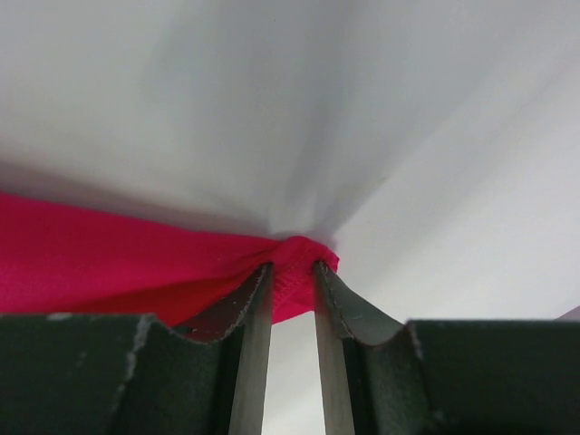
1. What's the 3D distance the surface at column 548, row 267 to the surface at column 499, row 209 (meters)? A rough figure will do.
Approximately 0.10 meters.
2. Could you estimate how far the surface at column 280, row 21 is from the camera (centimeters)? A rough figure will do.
I'd estimate 9 centimeters.
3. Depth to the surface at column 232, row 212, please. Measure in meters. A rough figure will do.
That's 0.14 meters.
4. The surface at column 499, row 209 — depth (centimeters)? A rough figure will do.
Estimated at 18 centimeters.
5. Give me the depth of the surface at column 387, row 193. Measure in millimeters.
151 millimeters from the camera.
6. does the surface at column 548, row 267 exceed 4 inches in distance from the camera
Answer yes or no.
Yes
